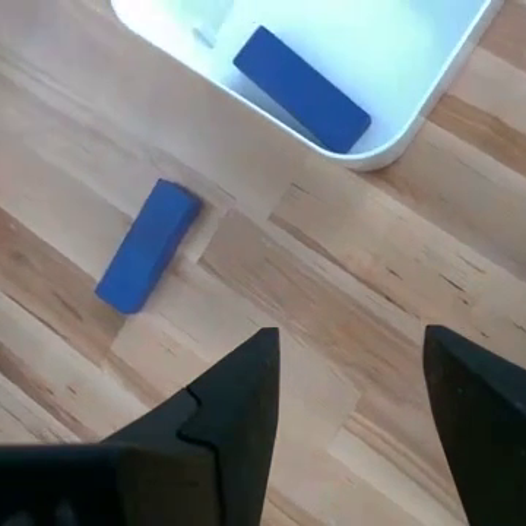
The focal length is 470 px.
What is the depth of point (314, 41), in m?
0.253
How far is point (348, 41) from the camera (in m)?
0.250
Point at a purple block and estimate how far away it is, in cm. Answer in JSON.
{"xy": [301, 88], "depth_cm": 23.9}
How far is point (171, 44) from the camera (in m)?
0.203
